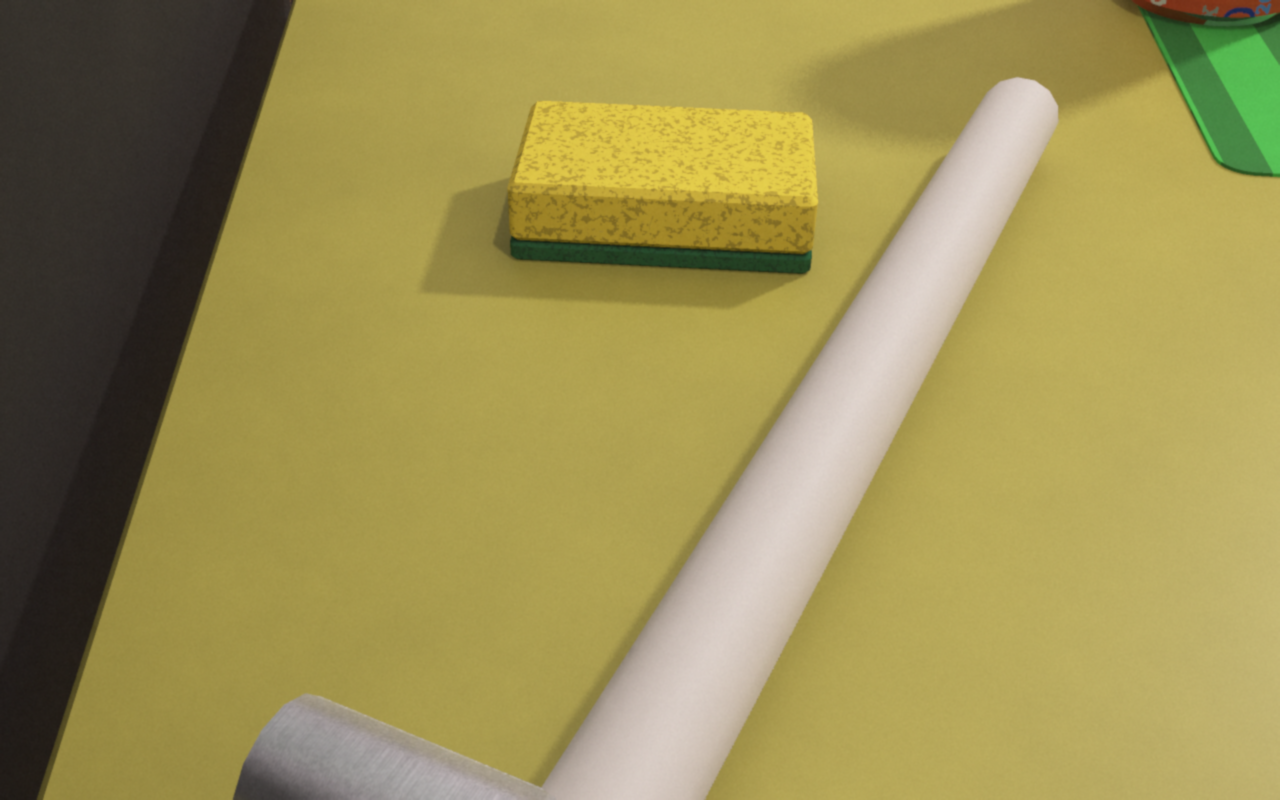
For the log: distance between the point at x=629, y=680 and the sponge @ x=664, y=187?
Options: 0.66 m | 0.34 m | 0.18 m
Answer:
0.18 m
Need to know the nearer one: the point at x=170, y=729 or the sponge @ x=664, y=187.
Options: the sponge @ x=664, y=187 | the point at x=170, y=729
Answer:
the point at x=170, y=729
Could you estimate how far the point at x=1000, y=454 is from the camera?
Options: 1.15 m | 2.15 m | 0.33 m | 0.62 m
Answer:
0.33 m
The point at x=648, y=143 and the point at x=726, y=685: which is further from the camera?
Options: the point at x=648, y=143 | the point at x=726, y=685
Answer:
the point at x=648, y=143
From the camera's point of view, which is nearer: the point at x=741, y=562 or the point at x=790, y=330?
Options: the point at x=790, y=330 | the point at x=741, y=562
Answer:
the point at x=741, y=562
